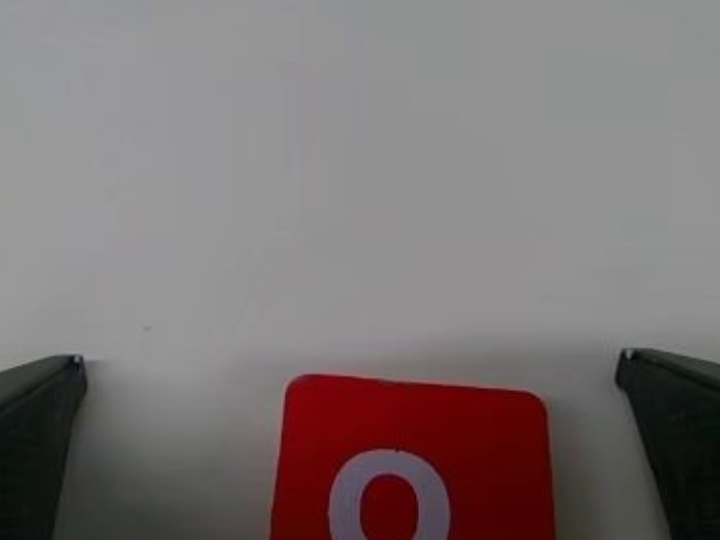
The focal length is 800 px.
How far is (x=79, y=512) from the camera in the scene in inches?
3.79

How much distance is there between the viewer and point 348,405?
3.75 inches

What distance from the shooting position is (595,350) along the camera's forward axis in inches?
4.49

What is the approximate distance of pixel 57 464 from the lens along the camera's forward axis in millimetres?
82

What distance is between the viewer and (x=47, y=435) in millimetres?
81

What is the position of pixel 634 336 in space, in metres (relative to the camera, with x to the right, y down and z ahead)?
(0.038, 0.010, 0.115)

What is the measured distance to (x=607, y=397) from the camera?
111 millimetres

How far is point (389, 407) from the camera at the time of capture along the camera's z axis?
0.096 meters

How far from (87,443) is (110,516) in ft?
0.034

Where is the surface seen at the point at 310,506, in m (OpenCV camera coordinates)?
(-0.006, 0.027, 0.089)

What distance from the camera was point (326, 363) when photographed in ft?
0.360

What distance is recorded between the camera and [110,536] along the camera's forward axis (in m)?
0.095

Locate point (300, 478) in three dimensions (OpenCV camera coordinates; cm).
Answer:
(-0.7, 2.4, 9.0)

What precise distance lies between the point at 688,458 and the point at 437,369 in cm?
3.4
